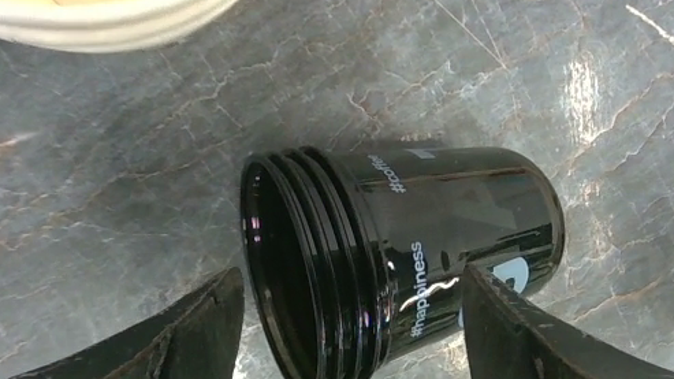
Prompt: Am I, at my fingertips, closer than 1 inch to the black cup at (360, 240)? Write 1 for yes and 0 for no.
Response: 1

